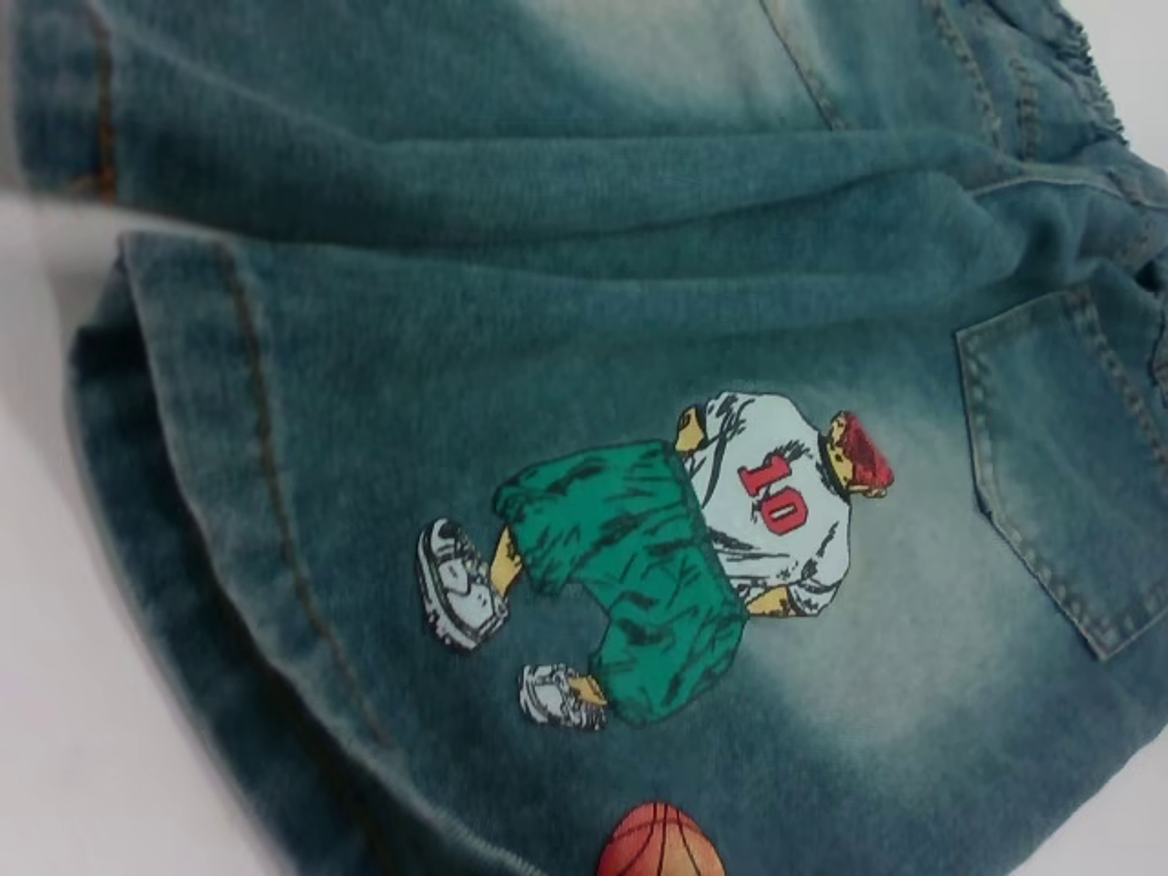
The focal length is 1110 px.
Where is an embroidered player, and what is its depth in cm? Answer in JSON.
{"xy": [676, 546], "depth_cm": 25.1}
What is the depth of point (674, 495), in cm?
25.7
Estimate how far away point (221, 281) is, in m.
0.18
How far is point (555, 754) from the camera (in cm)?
20.9
